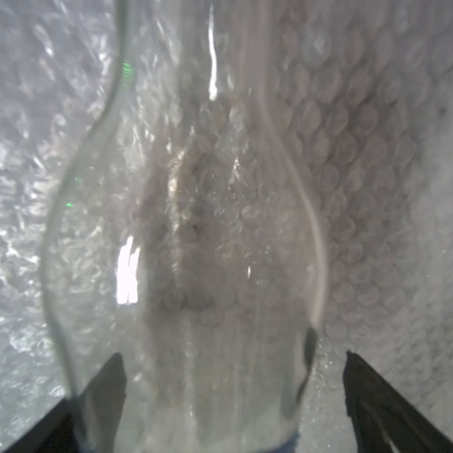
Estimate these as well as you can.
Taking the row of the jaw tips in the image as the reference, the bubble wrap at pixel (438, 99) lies above it.
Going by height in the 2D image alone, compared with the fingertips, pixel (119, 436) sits lower.
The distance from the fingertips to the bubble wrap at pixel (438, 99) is 12 cm.
